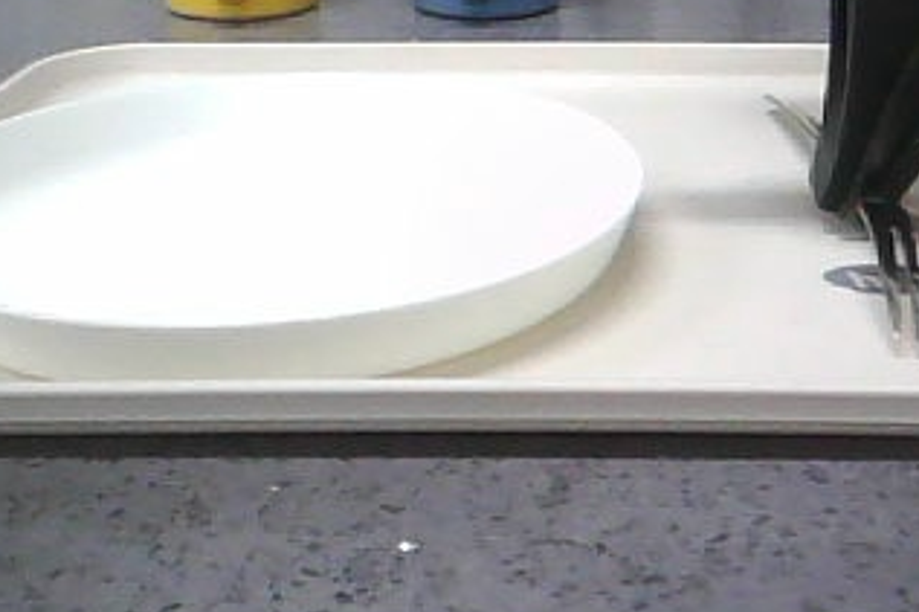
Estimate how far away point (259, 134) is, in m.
0.432
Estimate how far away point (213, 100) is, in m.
0.428
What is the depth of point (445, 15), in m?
0.616
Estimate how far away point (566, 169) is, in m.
0.401
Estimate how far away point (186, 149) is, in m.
0.423
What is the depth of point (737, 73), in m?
0.505
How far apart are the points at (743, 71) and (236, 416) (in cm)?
28.7
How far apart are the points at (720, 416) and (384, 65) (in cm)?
28.1
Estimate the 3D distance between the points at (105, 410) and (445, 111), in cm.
18.8
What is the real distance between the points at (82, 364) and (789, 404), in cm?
13.7
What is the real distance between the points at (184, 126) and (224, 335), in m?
0.174
